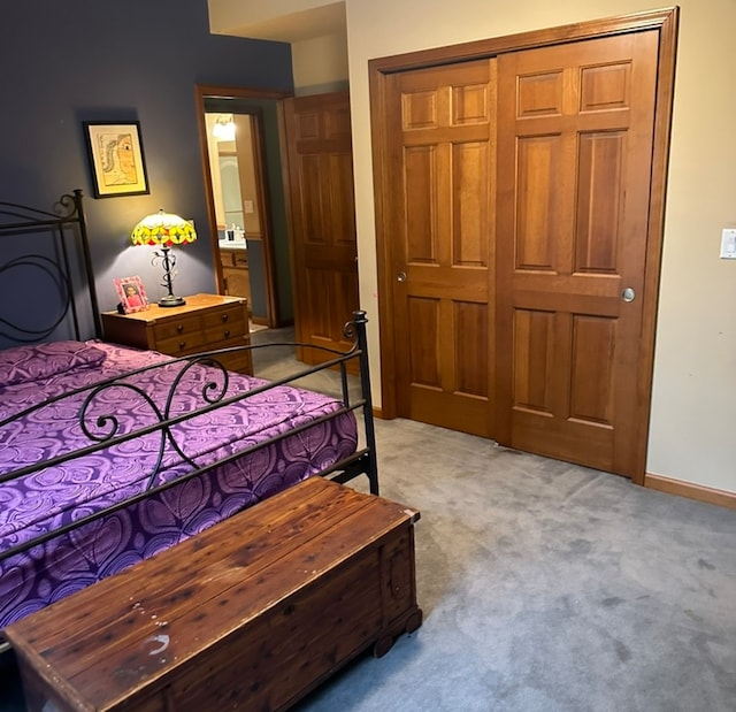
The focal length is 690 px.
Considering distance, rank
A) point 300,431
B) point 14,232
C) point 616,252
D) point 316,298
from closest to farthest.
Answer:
point 300,431 → point 616,252 → point 14,232 → point 316,298

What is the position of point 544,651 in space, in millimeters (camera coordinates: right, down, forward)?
(562, 941, 2184)

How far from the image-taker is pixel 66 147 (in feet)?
12.7

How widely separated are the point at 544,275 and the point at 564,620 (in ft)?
5.45

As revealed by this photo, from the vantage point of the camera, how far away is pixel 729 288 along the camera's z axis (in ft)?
9.25

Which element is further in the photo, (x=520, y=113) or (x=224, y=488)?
(x=520, y=113)

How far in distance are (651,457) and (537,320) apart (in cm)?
84

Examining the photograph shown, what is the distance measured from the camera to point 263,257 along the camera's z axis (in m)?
6.46

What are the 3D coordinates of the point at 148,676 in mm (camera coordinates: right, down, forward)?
(-483, 708, 1514)

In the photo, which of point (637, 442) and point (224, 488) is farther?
point (637, 442)

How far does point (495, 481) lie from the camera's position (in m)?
3.36

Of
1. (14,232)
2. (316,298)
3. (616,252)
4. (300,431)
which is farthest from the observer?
(316,298)

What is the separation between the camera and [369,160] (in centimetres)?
386

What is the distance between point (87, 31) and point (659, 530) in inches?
156

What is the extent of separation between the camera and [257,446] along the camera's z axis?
2.33m

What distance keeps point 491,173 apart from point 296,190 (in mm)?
2021

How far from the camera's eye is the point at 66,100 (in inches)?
152

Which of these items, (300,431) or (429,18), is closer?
(300,431)

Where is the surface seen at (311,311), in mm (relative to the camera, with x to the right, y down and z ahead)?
(-440, -347, 5301)

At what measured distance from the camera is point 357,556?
197 centimetres

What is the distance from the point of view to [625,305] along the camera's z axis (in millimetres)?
3123

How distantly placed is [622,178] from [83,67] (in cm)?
301

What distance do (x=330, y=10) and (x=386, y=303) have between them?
1.74 metres
